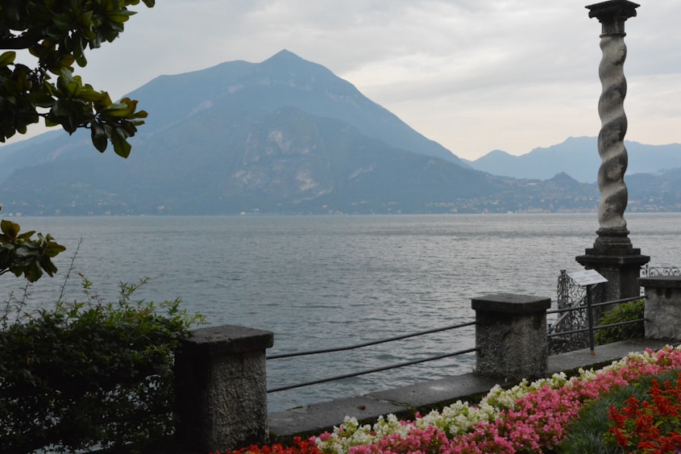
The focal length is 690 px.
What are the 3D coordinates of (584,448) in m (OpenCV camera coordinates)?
(1.89, 1.72, 5.28)

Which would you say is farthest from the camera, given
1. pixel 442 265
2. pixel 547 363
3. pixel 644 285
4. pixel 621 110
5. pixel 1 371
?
pixel 442 265

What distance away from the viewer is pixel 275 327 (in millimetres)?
35086

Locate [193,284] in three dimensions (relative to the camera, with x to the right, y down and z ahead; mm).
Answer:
(-11937, 4665, 56363)

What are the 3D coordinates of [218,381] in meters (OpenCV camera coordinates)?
(-0.94, 1.20, 5.34)

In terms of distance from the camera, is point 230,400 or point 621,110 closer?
point 230,400

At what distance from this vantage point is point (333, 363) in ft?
86.5

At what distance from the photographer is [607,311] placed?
514 inches

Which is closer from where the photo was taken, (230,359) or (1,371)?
(1,371)

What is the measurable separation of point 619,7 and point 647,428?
1077 centimetres

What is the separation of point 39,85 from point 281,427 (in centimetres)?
355

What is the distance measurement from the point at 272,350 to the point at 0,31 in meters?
26.1

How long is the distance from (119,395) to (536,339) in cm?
467

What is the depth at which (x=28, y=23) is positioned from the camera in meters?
3.47

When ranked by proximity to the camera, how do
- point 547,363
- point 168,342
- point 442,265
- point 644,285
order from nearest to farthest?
point 168,342 < point 547,363 < point 644,285 < point 442,265

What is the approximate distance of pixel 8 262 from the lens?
3.95 metres

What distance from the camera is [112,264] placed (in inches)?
3014

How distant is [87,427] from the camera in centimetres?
486

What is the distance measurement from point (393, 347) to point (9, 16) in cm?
2612

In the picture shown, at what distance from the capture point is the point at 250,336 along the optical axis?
5.45 meters

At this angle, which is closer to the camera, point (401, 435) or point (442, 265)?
point (401, 435)

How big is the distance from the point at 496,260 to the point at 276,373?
185 ft

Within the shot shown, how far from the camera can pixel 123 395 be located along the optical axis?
510 centimetres
